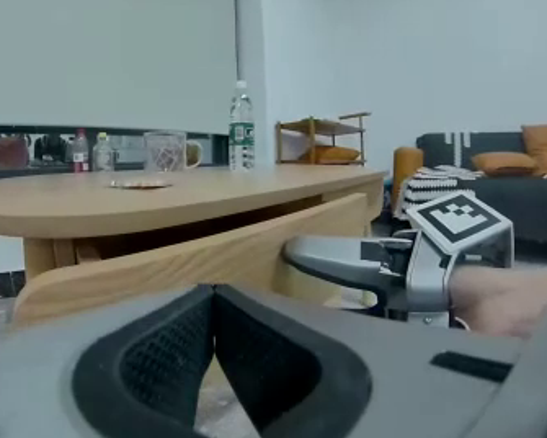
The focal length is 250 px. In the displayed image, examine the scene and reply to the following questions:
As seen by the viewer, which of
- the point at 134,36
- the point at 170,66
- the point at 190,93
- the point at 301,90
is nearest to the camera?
the point at 134,36

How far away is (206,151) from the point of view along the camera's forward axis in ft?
5.30

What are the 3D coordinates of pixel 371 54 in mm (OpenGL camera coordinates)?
(937, 1378, -1880)

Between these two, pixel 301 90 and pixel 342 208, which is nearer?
pixel 342 208

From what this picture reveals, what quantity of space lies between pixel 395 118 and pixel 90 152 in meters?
2.20

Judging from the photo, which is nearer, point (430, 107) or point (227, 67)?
point (227, 67)

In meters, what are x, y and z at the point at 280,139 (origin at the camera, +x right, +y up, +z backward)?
(0.052, 0.487, -1.495)

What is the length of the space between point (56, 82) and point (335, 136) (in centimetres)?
208.2

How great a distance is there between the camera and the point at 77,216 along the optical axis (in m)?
0.13

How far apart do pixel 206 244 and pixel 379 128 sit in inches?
87.99

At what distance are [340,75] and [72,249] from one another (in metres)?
2.46

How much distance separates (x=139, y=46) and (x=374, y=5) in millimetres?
2094

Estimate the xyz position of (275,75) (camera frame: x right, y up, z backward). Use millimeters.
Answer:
(44, 891, -1405)

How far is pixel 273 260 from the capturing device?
0.712 ft

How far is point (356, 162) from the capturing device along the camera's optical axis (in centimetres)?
170.2

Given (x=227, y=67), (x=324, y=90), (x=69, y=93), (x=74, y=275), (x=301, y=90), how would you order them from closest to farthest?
(x=74, y=275) → (x=69, y=93) → (x=227, y=67) → (x=301, y=90) → (x=324, y=90)

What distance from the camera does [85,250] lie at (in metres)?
0.16

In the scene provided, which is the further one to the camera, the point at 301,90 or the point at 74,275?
the point at 301,90

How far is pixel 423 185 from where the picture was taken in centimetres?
131.5

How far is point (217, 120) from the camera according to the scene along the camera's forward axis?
1386mm

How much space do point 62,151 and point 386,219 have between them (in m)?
2.10

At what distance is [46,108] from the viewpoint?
2.162ft

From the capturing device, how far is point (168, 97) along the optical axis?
1.10 m
